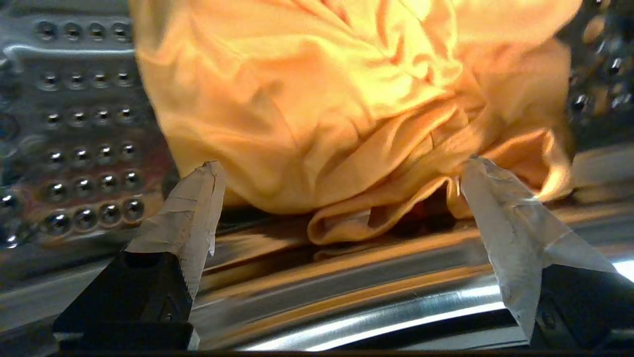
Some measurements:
The camera depth at the surface at (23,40) is 6.2in.
